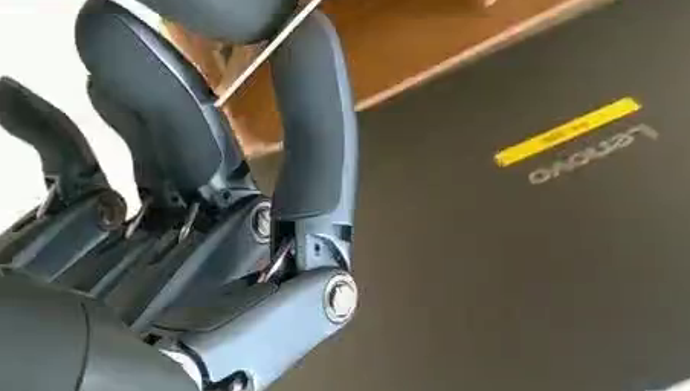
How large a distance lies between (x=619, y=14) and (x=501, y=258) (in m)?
0.21

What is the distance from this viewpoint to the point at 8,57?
321 millimetres

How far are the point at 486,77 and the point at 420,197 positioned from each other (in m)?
0.11

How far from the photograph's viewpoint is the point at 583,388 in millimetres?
230

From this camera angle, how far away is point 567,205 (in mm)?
300

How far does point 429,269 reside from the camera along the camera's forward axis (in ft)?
0.98

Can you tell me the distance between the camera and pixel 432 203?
0.33 m

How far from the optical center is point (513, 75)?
400 millimetres

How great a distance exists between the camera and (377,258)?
31.5cm

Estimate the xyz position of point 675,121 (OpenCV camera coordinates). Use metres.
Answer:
(0.154, -0.035, 0.319)

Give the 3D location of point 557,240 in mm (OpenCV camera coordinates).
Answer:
(89, 19, 286)

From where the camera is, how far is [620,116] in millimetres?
336

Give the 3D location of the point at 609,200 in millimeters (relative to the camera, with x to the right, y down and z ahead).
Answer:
(113, 2, 294)

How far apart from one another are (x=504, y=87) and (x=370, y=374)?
0.20 metres

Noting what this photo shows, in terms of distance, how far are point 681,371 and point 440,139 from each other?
7.20 inches

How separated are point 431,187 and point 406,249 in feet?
0.15

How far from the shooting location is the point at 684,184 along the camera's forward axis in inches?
11.27
